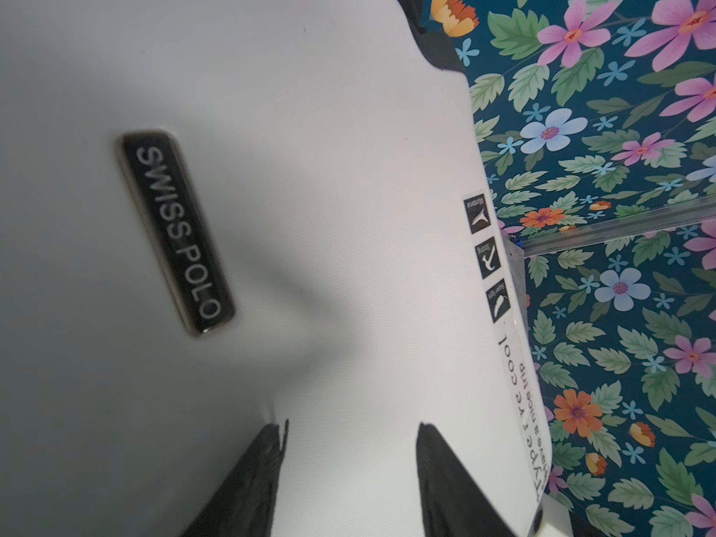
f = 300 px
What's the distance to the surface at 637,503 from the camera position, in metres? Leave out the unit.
0.560
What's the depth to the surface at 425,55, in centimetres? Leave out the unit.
18.4
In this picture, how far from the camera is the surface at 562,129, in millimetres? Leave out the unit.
468
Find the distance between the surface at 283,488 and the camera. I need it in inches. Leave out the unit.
3.8
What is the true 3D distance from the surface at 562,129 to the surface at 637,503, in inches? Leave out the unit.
25.2
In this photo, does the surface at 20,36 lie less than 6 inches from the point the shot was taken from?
Yep
